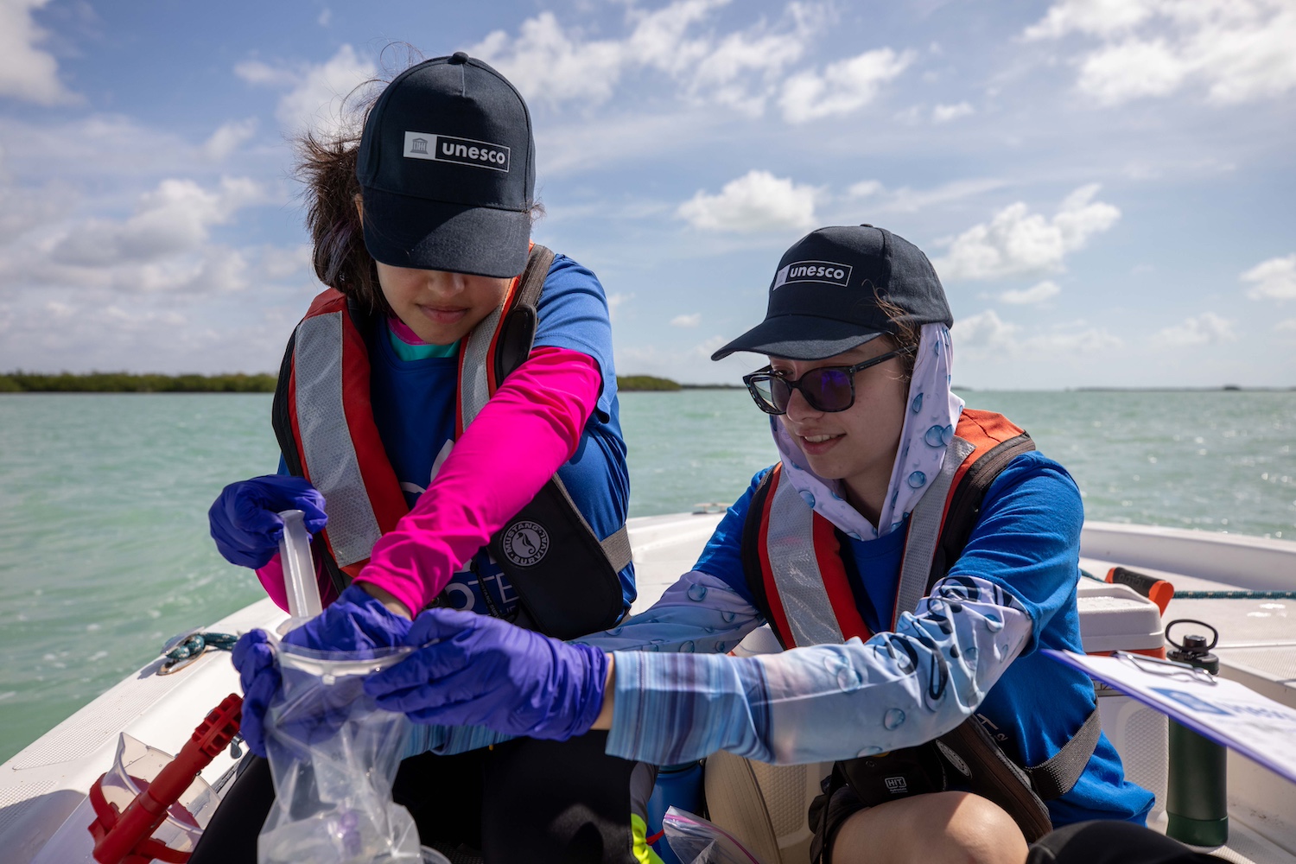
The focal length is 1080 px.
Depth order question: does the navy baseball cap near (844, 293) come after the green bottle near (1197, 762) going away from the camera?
No.
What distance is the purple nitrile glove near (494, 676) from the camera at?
67.1 centimeters.
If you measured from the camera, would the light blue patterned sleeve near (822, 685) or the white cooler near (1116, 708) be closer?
The light blue patterned sleeve.
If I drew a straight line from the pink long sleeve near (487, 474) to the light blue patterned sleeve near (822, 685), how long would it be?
29.3 centimeters.
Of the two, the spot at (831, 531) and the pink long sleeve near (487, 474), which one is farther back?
The spot at (831, 531).
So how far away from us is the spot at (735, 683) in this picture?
72.3 centimeters.
